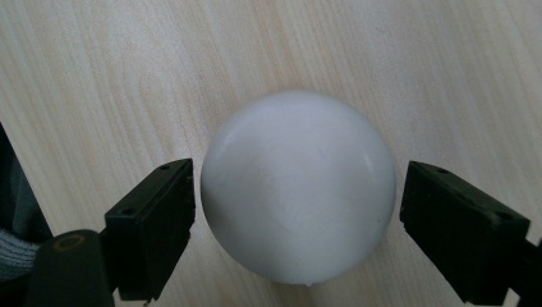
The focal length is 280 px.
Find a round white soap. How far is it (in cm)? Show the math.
Pixel: (298, 172)
Edge pixels: (231, 255), (366, 119)
Span in the image = √((366 − 231)² + (255 − 119)²) = 192 px
Actual span ≈ 6.4 cm
Depth = focal length × actual span ÷ span in the image = 280 × 6.4 ÷ 192 = 9.3 cm
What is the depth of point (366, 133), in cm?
9.0
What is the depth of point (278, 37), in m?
0.116
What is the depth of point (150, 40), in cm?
11.9
